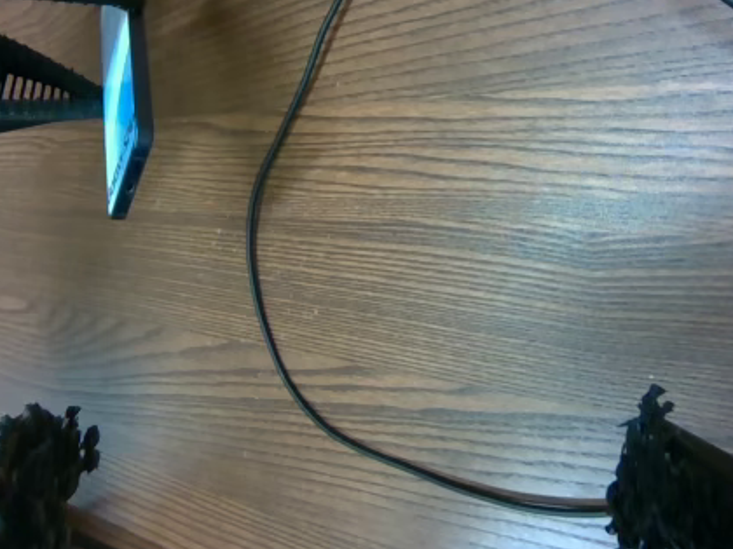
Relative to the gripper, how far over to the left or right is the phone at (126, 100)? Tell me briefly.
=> Should be 10.7 centimetres to the left.
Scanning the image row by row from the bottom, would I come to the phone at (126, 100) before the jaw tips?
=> No.
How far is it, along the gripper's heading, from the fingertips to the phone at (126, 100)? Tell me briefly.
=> Approximately 19.4 centimetres.
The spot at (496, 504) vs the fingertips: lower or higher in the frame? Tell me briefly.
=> The spot at (496, 504) is lower in the frame.
